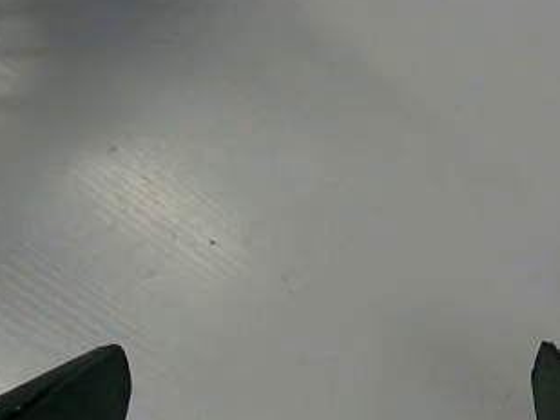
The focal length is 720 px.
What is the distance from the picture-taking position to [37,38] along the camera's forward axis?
1.331 ft

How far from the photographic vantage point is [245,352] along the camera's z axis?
0.364 m

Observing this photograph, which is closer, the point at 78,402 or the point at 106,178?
the point at 78,402

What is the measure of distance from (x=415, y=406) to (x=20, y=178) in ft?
0.777

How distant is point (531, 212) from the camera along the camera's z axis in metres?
0.381

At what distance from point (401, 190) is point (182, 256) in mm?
121

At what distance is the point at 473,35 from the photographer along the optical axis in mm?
406

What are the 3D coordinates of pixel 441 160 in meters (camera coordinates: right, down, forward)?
(0.089, -0.027, 0.388)

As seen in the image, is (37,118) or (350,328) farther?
(37,118)

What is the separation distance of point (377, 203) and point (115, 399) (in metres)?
0.257

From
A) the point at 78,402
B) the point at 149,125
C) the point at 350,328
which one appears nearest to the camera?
the point at 78,402

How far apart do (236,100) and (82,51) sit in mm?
87

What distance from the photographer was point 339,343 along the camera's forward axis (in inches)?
14.34

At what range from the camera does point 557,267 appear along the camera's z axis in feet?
1.225

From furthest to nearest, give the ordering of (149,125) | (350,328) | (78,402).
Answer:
(149,125), (350,328), (78,402)

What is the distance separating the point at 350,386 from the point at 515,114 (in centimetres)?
17.7

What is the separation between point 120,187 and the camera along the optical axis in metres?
0.385

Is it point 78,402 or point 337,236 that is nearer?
point 78,402

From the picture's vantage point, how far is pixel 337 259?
375mm

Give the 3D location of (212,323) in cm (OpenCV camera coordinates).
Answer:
(-3.4, 5.8, 36.7)

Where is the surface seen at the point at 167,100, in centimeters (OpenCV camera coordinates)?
(-5.9, -5.8, 39.7)

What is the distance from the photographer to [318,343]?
364 millimetres

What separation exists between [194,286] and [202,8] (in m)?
0.155
